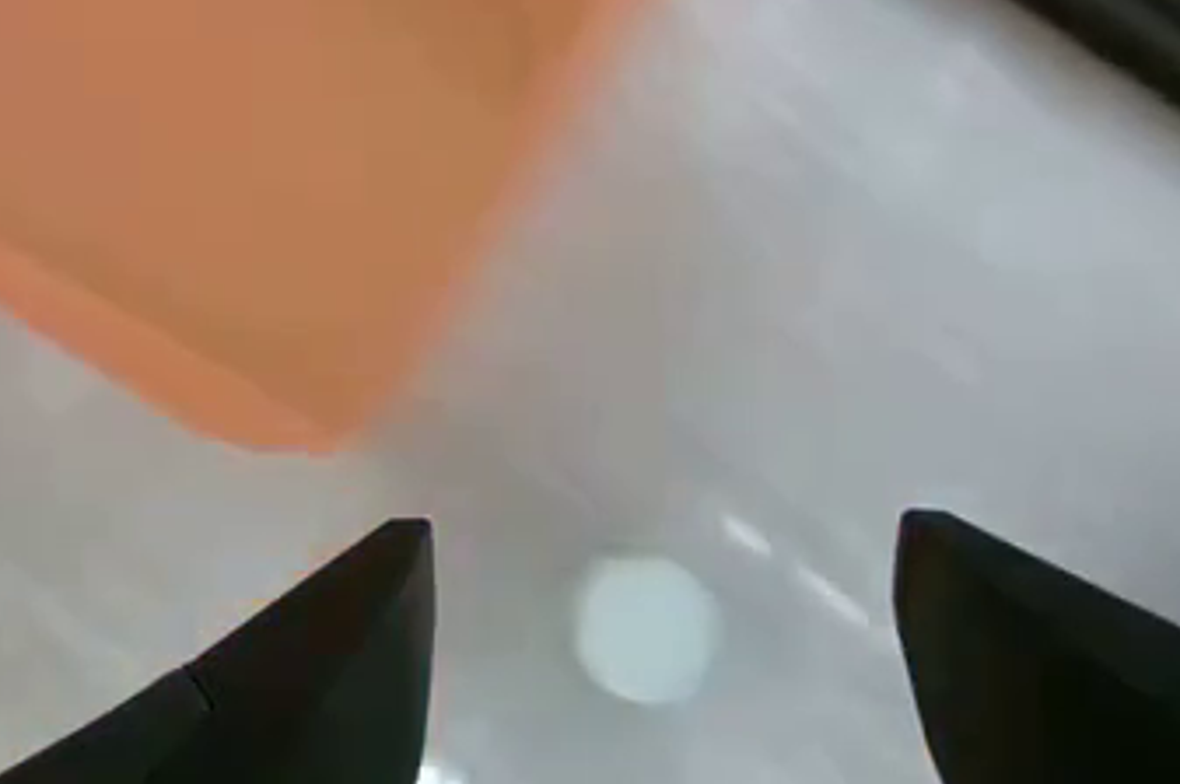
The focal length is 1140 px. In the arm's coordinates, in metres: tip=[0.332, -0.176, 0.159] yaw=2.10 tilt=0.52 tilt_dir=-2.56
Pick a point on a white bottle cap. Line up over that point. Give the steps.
White bottle cap: at (649, 628)
Spot straight below the gripper: (654, 570)
Error right in the image ≈ -0.001 m
Error up in the image ≈ -0.014 m
Image right, in the arm's axes = (cos(yaw), sin(yaw)) = (cos(2.10), sin(2.10)) = (-0.505, 0.863)
Image up, in the arm's axes = (-sin(yaw), cos(yaw)) = (-0.863, -0.505)
Move = error right × image right + error up × image up = -0.001 × (-0.505, 0.863) + (-0.014) × (-0.863, -0.505) = (0.013, 0.006) m
Goal = tip + move = (0.332, -0.176) + (0.013, 0.006) = (0.345, -0.170) m
Length of the move = √(0.013² + 0.006²) = 0.014 m
Lined up before moving (within 0.02 m)? 0.014 < 0.02, so yes
